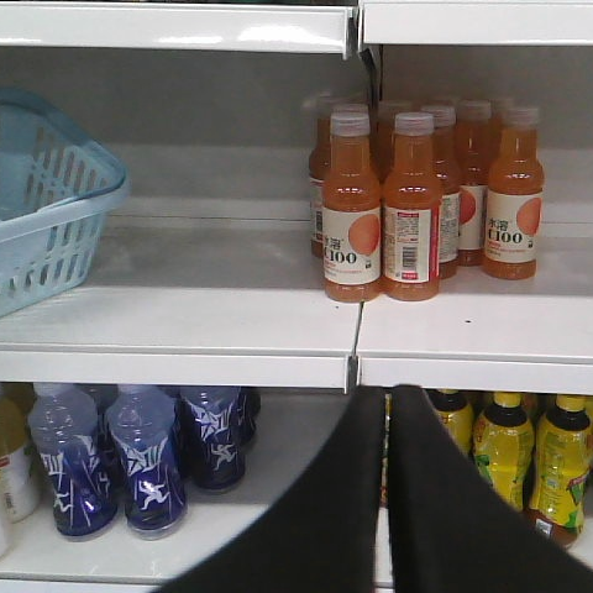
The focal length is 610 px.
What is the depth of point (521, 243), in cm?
70.5
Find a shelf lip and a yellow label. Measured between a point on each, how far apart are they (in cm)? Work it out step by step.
Shelf lip: pixel (292, 30), depth ≈ 44.9 cm
Yellow label: pixel (563, 457), depth ≈ 67.1 cm
Offset across the image ≈ 46.0 cm
Depth offset = 67.1 − 44.9 = 22.2 cm
Straight-line distance = √(offset across the image² + depth offset²) = √(46.0² + 22.2²) = 51.1 cm
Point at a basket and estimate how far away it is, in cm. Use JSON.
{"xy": [58, 182], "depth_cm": 68.5}
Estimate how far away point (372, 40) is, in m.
0.444
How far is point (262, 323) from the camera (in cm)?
61.9
